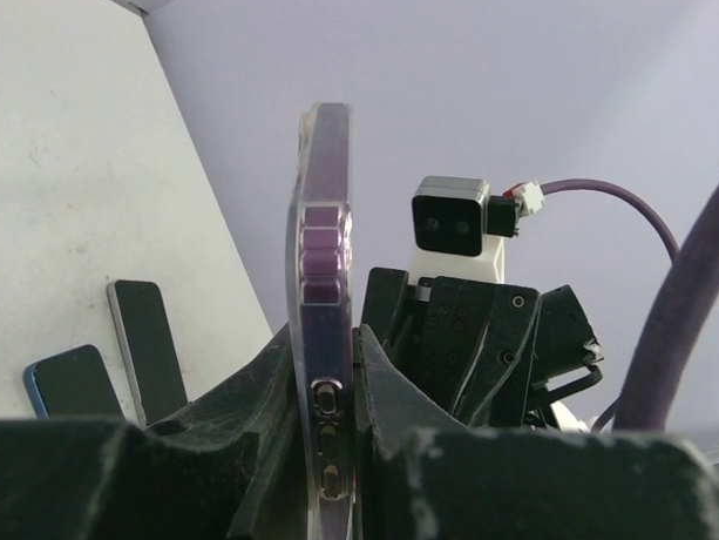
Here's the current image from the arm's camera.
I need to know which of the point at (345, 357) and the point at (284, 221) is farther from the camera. point at (284, 221)
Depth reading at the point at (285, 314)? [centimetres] 84
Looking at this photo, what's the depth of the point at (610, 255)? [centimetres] 78
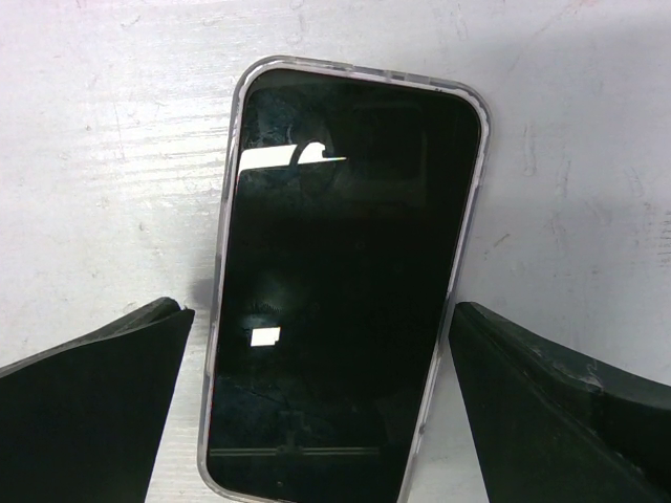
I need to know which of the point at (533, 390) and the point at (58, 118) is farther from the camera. point at (58, 118)
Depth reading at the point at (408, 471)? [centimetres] 16
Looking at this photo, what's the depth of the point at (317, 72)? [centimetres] 13
